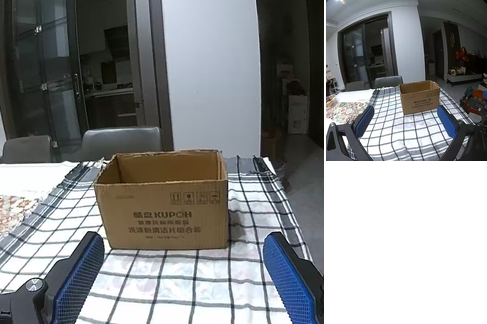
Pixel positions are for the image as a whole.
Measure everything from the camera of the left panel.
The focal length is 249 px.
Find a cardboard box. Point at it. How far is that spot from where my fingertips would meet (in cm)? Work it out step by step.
Where the fingertips would meet: at (186, 234), depth ≈ 12.9 cm
Cardboard box: at (164, 210), depth ≈ 42.3 cm
Forward = object depth - fingertip depth = 42.3 - 12.9 = 29.4 cm
Right of the fingertips ≈ -3.4 cm
Down from the fingertips ≈ 4.1 cm
Straight-line distance = √(forward² + right² + down²) = √(29.4² + (-3.4)² + 4.1²) = 29.9 cm
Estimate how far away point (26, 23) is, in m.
1.546
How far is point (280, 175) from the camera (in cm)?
186.7
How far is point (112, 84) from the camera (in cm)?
389.6
